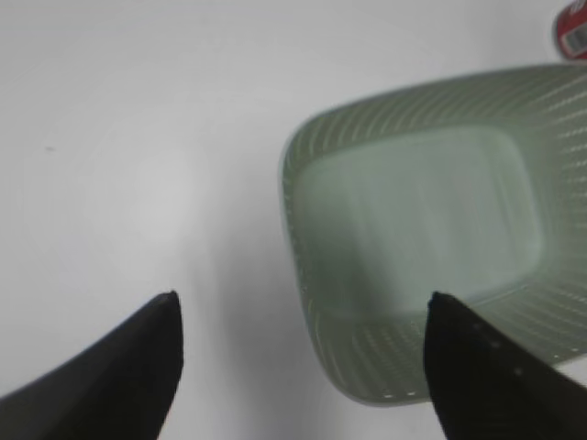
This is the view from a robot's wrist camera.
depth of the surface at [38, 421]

0.07 metres.

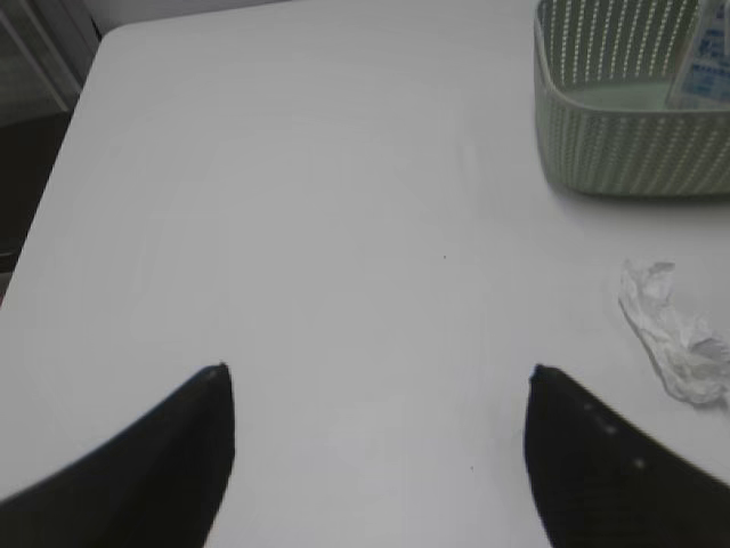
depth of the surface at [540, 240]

0.40 metres.

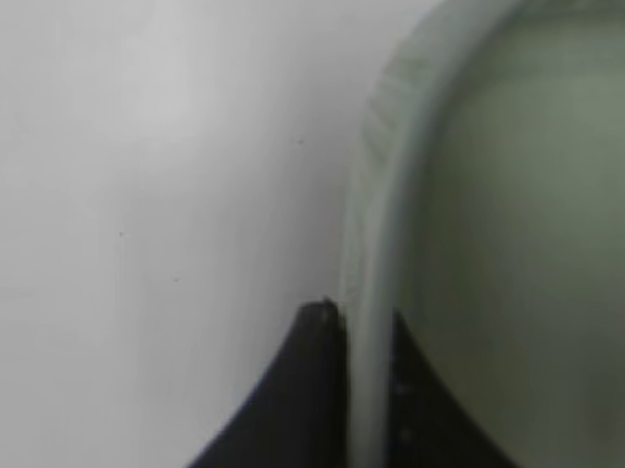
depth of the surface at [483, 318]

0.18 metres.

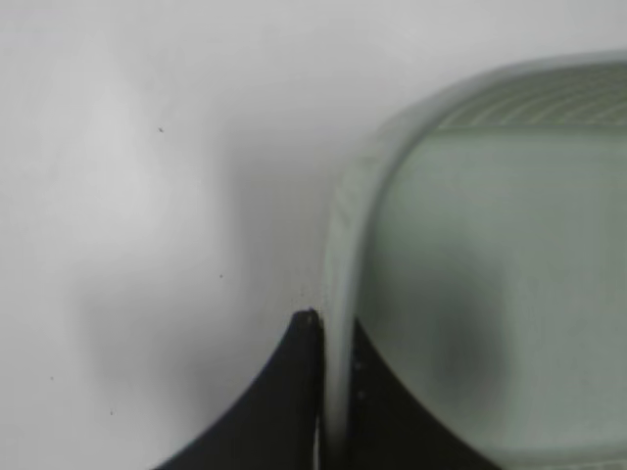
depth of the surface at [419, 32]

0.15 metres.

